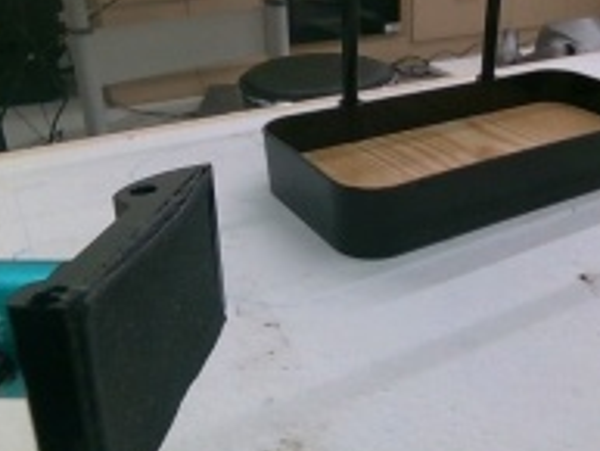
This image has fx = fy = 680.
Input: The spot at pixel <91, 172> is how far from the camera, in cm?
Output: around 35.9 cm
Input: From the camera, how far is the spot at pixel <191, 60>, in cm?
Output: around 195.0 cm
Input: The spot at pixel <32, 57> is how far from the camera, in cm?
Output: around 247.9 cm
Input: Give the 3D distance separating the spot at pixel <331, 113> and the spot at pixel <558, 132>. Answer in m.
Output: around 0.125 m
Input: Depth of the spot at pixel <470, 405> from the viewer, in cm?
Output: around 19.0 cm
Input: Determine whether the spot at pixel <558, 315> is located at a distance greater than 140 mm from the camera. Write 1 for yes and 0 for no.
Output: 1
